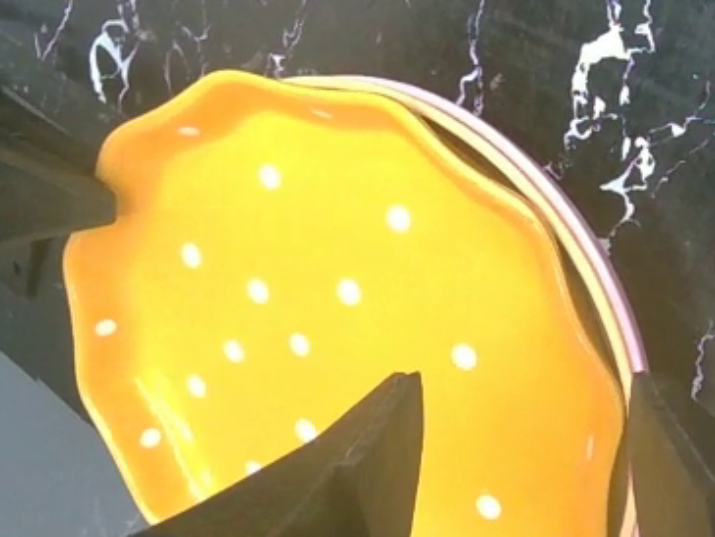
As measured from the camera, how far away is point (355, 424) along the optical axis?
0.399 ft

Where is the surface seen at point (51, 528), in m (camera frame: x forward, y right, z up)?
(0.490, -0.158, -0.138)

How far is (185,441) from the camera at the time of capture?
0.321 metres

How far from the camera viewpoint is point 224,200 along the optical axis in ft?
0.922

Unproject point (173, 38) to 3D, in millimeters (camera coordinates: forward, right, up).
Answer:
(349, -68, 88)

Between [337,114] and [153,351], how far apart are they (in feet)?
0.400

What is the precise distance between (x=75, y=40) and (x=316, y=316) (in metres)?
0.190

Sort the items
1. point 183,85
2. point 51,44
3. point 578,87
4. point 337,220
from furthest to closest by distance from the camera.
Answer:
point 51,44 → point 183,85 → point 337,220 → point 578,87

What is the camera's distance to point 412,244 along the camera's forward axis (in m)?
0.248

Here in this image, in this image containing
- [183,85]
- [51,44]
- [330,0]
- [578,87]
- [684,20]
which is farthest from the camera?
[51,44]

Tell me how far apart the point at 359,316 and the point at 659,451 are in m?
0.162

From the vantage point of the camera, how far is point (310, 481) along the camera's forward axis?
0.097 metres

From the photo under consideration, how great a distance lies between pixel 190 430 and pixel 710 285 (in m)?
0.191

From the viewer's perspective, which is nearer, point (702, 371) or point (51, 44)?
point (702, 371)

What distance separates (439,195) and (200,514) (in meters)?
0.160

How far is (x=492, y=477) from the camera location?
253mm

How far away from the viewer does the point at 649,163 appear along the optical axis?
226mm

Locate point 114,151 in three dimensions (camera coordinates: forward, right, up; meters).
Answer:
(0.276, -0.071, 0.035)

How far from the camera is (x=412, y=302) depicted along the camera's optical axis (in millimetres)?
255

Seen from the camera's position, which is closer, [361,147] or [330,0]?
[361,147]

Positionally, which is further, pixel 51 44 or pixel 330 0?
pixel 51 44

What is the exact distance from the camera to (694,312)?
0.737 feet

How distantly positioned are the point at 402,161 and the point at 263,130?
1.80 inches
